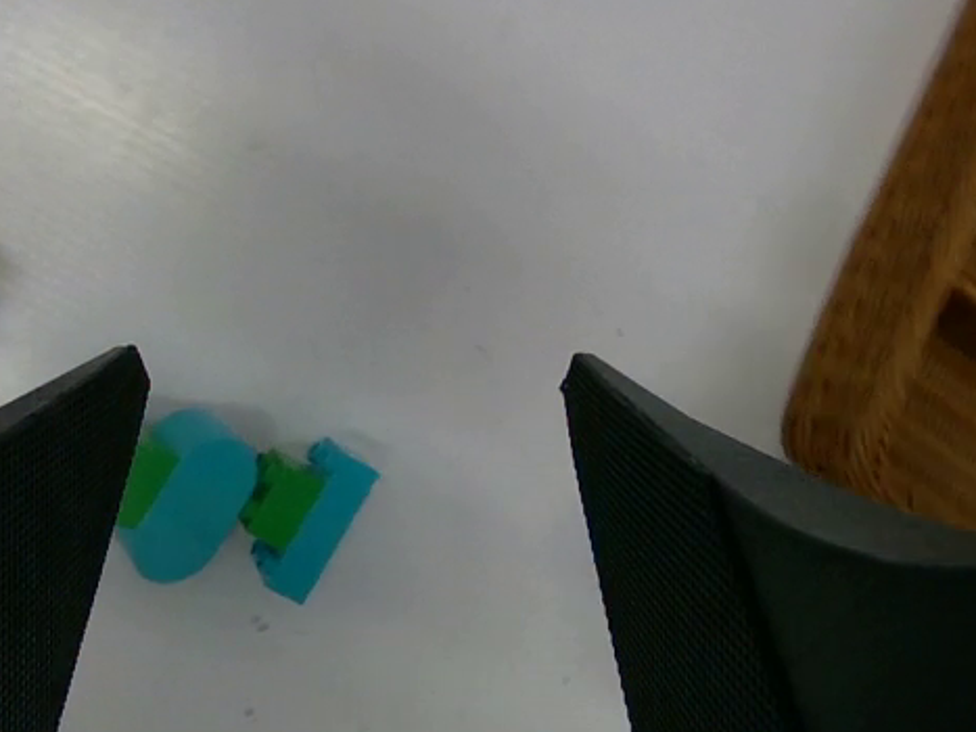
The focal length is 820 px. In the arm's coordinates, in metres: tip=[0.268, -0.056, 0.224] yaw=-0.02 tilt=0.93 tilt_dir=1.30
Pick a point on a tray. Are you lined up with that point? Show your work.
Tray: pixel (926, 308)
Spot straight below the gripper: (215, 312)
Gap right in the image ~ 0.337 m
Gap up in the image ~ 0.004 m
Image right, in the arm's axes = (cos(yaw), sin(yaw)) = (cos(-0.02), sin(-0.02)) = (1.000, -0.020)
Image up, in the arm's axes = (-sin(yaw), cos(yaw)) = (0.020, 1.000)
Move = gap right * image right + gap up * image up = 0.337 * (1.000, -0.020) + 0.004 * (0.020, 1.000) = (0.337, -0.003) m
Target = tip + move = (0.268, -0.056) + (0.337, -0.003) = (0.605, -0.059) m
Distance to move = sqrt(0.337**2 + (-0.003)**2) = 0.337 m
Lined up (within 0.02 m)? 0.337 >= 0.02, so no
